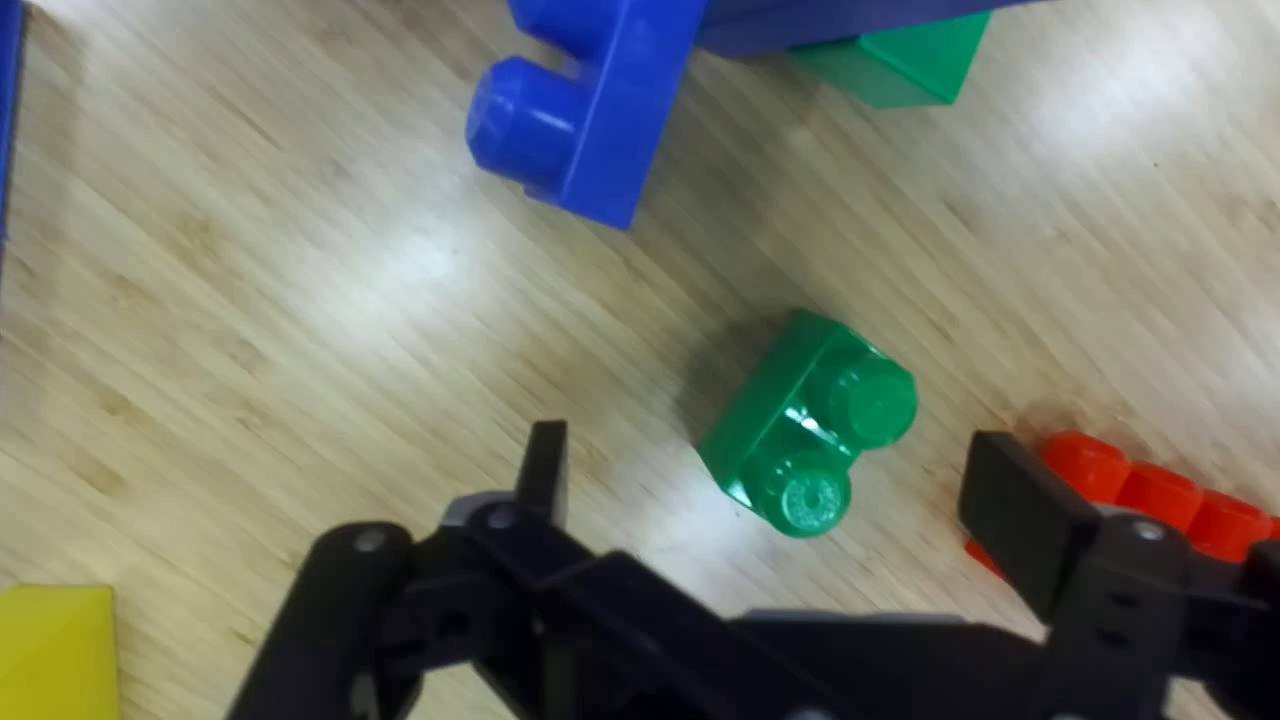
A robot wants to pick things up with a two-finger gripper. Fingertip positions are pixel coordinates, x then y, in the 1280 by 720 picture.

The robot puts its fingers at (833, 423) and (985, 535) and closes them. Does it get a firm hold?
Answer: No

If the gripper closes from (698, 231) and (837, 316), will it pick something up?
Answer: No

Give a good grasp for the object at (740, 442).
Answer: [[738, 380], [865, 461]]

